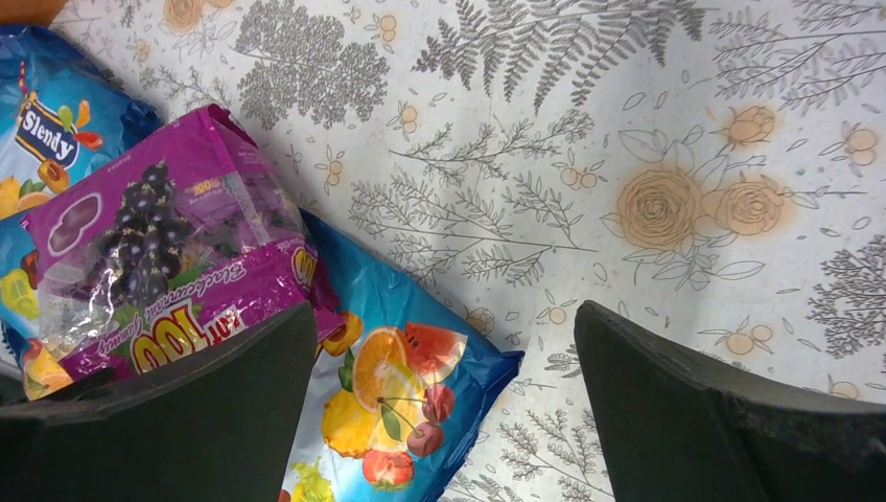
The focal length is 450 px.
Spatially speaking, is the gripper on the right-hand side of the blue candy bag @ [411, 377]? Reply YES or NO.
YES.
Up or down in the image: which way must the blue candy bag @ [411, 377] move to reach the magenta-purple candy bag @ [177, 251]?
up
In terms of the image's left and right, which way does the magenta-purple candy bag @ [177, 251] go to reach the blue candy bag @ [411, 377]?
right
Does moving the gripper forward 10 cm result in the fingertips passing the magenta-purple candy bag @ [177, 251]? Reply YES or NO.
YES.
